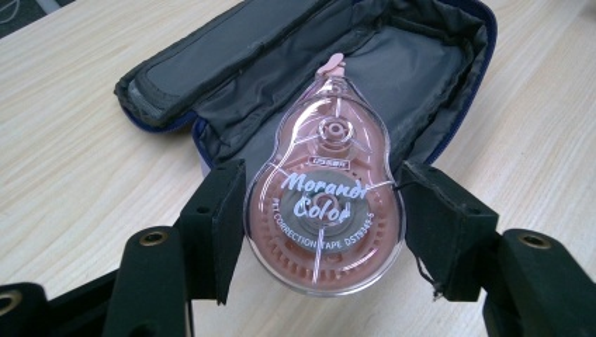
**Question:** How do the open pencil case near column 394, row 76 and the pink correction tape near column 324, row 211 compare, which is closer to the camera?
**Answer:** The pink correction tape

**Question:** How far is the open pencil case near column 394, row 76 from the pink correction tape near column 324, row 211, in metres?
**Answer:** 0.180 m

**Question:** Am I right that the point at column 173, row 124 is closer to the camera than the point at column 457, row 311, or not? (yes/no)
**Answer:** No

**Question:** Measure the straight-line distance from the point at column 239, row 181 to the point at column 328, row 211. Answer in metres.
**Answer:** 0.027 m

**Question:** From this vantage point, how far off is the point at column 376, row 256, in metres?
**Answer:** 0.083 m

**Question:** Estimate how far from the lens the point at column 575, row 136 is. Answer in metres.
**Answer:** 0.210 m

